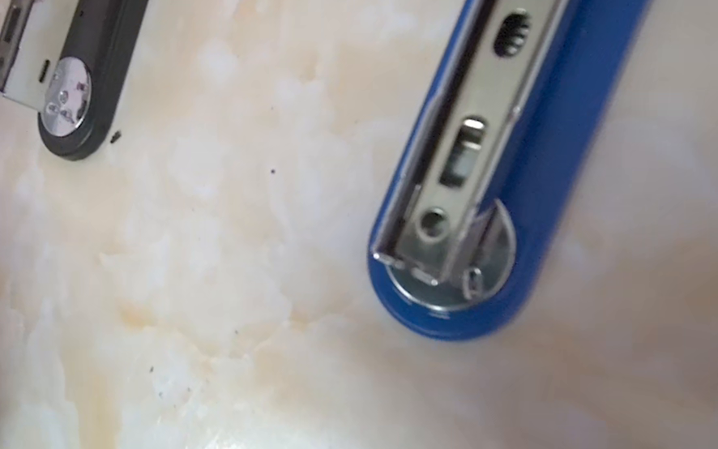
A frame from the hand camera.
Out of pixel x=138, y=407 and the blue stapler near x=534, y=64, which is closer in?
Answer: the blue stapler near x=534, y=64
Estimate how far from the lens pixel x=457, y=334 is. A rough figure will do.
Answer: about 13 centimeters
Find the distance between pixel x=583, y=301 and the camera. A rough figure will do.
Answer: about 13 centimeters
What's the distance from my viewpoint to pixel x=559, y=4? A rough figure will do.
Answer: about 11 centimeters
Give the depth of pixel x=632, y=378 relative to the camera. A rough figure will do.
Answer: about 13 centimeters
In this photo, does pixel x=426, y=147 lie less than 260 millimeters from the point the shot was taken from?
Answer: yes
